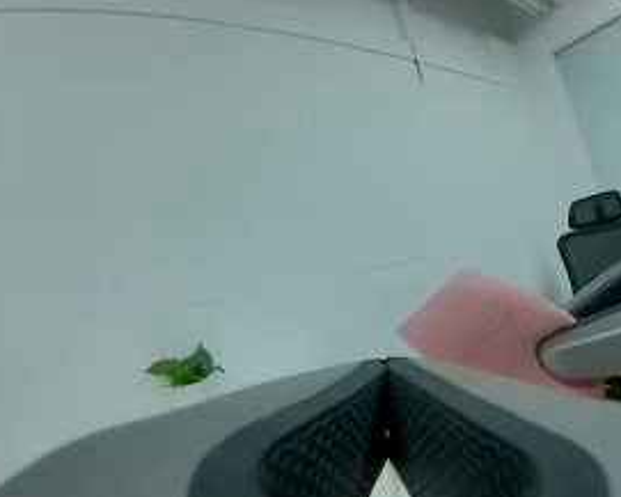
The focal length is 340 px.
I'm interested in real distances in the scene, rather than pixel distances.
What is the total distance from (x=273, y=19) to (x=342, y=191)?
886 mm

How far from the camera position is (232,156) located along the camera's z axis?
1266 millimetres

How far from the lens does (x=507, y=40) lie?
2.34 m

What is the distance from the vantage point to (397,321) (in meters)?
1.45

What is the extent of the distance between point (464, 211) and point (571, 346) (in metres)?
1.74

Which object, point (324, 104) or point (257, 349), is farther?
point (324, 104)

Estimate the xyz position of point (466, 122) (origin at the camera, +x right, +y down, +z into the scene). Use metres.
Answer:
(0.939, -0.763, 1.867)

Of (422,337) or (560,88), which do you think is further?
(560,88)

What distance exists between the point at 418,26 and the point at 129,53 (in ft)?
5.54

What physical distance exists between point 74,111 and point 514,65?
3000mm

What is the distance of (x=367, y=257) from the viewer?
4.739 ft

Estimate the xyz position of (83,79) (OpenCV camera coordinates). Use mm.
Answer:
(-833, -568, 1071)

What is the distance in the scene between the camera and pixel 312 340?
1293 millimetres

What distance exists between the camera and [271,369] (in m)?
1.22

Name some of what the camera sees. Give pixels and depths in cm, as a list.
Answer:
- cloth (484, 314): 18.9 cm

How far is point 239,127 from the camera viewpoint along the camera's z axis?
50.91 inches

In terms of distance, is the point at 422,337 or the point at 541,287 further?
the point at 541,287

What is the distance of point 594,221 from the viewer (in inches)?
63.20
